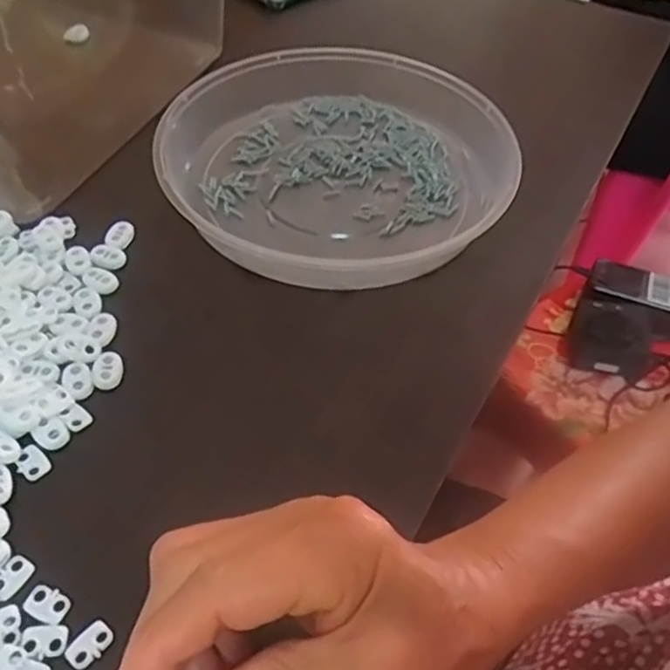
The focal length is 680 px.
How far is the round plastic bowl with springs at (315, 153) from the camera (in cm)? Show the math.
Endpoints: (153, 166), (521, 166)
Actual span ~ 25.0 cm
Span in pixels = 521 - 153 = 368 px
Depth = focal length * actual span / span in pixels = 680 * 25.0 / 368 = 46.2 cm
